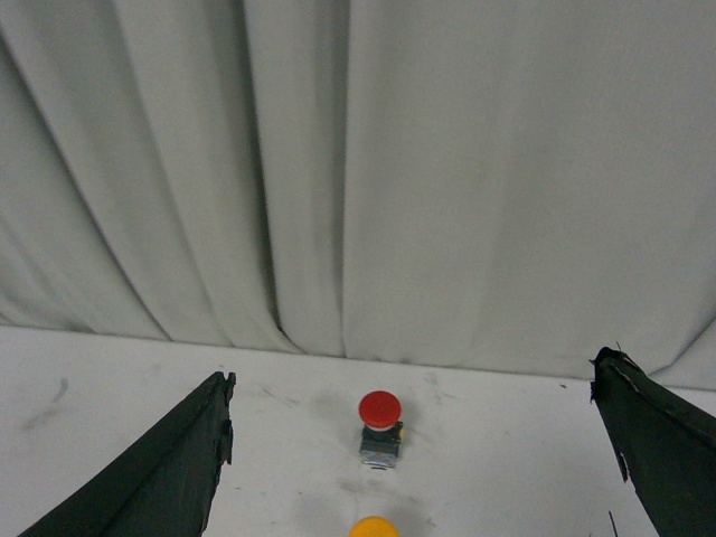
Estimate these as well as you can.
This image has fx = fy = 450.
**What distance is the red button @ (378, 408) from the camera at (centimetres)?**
39

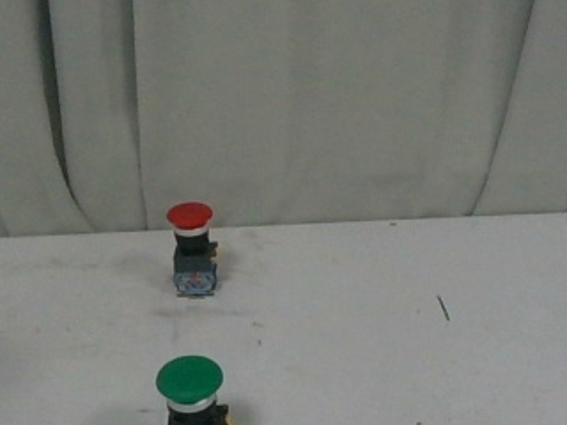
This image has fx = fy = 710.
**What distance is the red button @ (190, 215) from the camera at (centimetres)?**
59

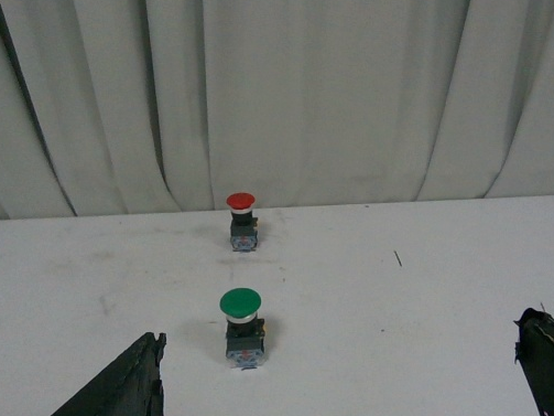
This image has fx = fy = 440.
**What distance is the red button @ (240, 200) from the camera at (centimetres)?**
59

